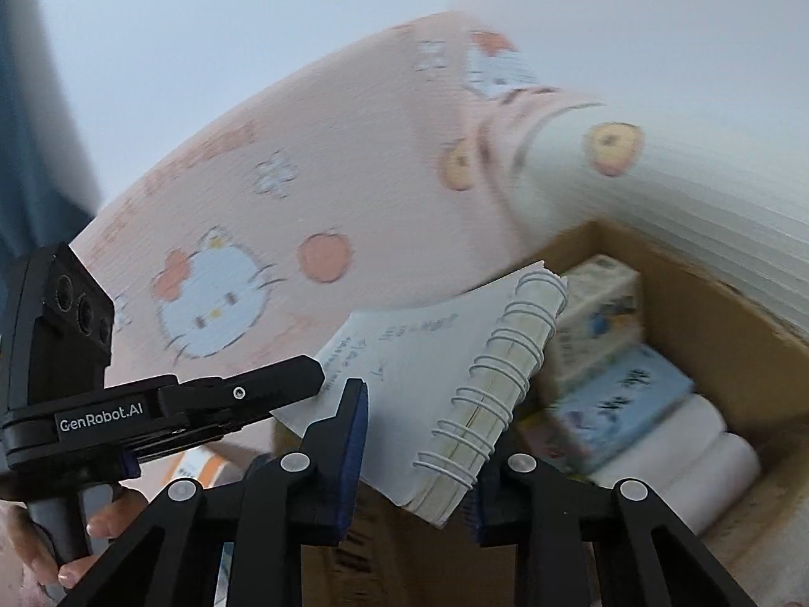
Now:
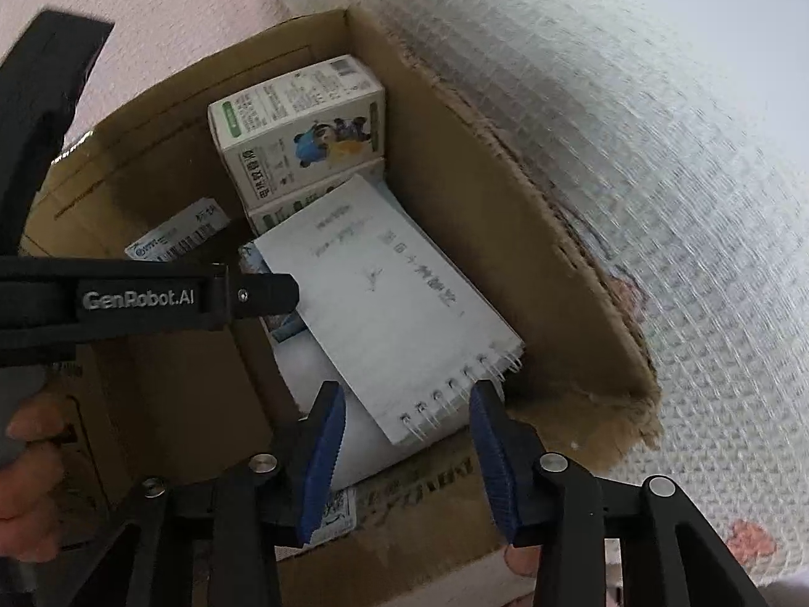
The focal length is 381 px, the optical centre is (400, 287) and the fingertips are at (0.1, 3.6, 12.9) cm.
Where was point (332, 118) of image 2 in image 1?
[610, 298]
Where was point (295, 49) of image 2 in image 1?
[568, 254]
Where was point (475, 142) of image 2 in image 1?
[712, 289]
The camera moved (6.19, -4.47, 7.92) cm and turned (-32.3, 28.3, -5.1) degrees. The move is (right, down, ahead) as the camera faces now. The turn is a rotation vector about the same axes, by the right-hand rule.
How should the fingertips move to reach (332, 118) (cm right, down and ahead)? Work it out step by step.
In image 1: (610, 298)
Lens distortion: too large to triangulate
Depth ≈ 17.0 cm
Right of the camera ≈ -3.3 cm
Down from the camera ≈ -8.3 cm
Offset = (right, down, depth) − fingertips = (-3.3, -8.3, 17.0) − (0.1, 3.6, 12.9) = (-3.4, -11.9, 4.1) cm
Would closing now pinch that exact spot? no
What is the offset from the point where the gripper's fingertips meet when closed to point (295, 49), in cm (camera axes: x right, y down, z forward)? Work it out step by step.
In image 1: (568, 254)
Lens distortion: too large to triangulate
Depth ≈ 17.2 cm
Right of the camera ≈ -5.7 cm
Down from the camera ≈ -13.0 cm
Offset = (right, down, depth) − fingertips = (-5.7, -13.0, 17.2) − (0.1, 3.6, 12.9) = (-5.8, -16.6, 4.3) cm
Would closing now pinch that exact spot? no
